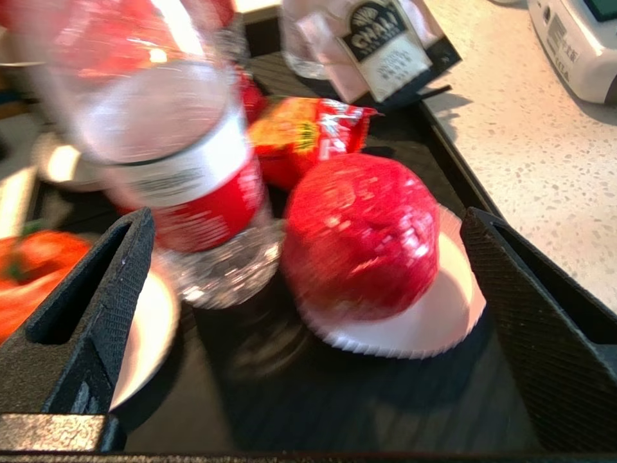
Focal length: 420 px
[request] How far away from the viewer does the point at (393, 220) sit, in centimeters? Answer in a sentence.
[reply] In camera coordinates, the point at (393, 220) has a depth of 19.7 centimeters.
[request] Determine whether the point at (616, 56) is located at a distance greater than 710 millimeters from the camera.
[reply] No
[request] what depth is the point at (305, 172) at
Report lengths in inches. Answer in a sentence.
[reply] The point at (305, 172) sits 10.7 inches from the camera.
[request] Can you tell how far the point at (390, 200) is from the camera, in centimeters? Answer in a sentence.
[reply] In camera coordinates, the point at (390, 200) has a depth of 20.0 centimeters.
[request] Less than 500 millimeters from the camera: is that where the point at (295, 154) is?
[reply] Yes
